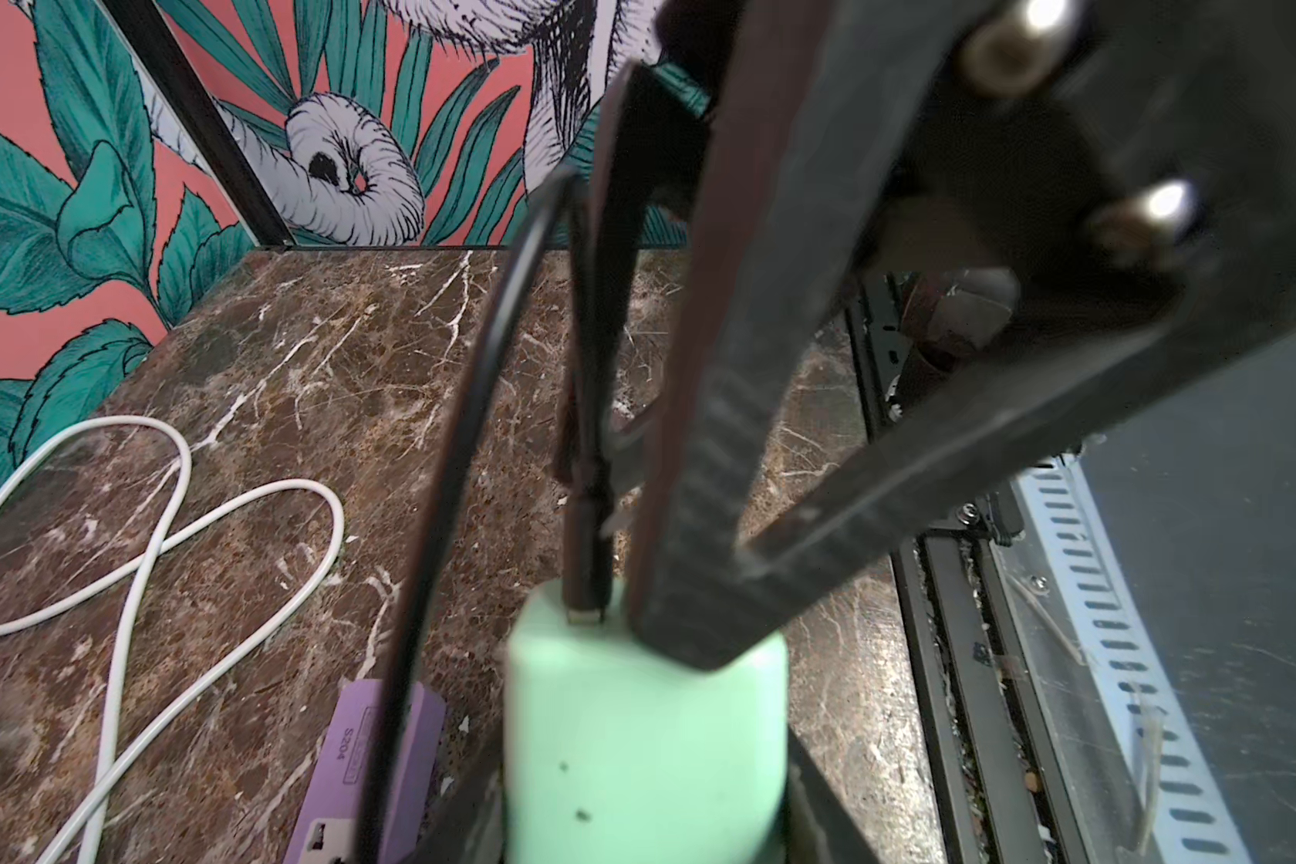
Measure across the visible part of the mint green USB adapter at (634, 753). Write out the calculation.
Physical size: about 3.9 cm
Edge pixels: (504, 752), (786, 755)
Apparent size = sqrt((786 - 504)^2 + (755 - 752)^2) = 282 px
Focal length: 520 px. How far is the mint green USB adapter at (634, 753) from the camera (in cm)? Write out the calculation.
Distance from the camera = focal length * physical size / apparent size = 520 * 3.9 / 282 = 7.2 cm
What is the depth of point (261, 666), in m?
0.331
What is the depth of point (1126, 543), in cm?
33.3
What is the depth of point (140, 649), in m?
0.344
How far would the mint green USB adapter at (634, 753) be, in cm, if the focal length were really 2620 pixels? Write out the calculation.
Distance from the camera = focal length * physical size / apparent size = 2620 * 3.9 / 282 = 36.2 cm
